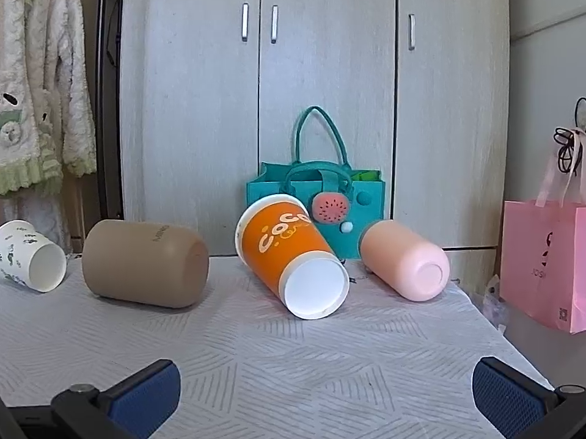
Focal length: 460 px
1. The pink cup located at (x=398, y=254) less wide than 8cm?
yes
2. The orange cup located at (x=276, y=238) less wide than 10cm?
yes
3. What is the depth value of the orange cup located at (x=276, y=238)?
41.3cm.
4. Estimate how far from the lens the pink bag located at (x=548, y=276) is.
The depth is 91.3cm.
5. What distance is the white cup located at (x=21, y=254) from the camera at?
Estimated at 39.2cm.
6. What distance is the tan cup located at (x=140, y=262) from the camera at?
About 36.9cm from the camera.
